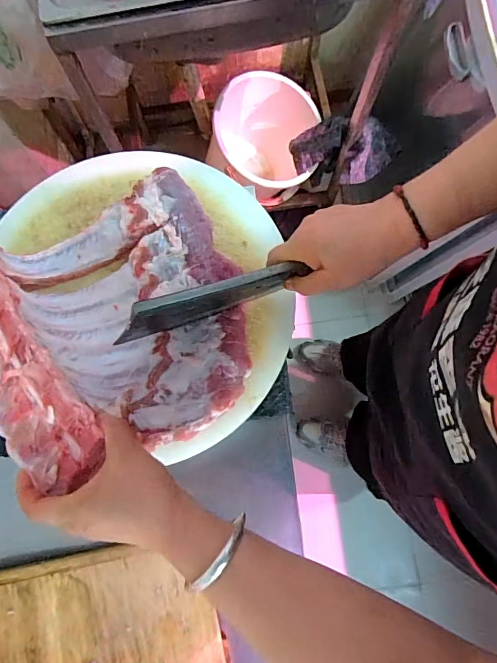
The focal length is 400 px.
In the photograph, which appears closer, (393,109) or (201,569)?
(201,569)

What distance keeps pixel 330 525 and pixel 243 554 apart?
961 mm

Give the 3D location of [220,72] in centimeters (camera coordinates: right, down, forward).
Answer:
(-8.5, -77.1, 121.5)

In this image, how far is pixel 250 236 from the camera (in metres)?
0.514

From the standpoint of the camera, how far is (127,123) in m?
1.347

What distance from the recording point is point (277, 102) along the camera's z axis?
115.6 centimetres

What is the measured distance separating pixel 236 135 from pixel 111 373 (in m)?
1.120

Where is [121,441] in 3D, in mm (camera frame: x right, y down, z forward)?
(-110, 95, 343)

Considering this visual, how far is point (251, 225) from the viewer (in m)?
0.516

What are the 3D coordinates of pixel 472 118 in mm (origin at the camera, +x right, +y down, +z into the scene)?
(538, -516, 1015)

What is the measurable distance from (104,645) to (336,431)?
85.4cm

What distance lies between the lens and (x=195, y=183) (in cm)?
52.2

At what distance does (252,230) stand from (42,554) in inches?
19.31

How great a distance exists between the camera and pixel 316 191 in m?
1.230

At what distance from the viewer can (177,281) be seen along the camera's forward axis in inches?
18.40

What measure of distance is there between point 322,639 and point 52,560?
1.158ft

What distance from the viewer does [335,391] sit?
3.988 ft

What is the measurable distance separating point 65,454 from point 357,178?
903 mm

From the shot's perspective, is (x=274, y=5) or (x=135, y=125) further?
(x=135, y=125)

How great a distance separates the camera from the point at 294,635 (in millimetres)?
263

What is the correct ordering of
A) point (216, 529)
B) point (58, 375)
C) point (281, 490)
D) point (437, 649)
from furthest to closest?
point (281, 490) > point (58, 375) > point (216, 529) > point (437, 649)

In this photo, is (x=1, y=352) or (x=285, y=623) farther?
(x=1, y=352)

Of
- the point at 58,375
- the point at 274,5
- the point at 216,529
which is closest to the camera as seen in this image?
the point at 216,529
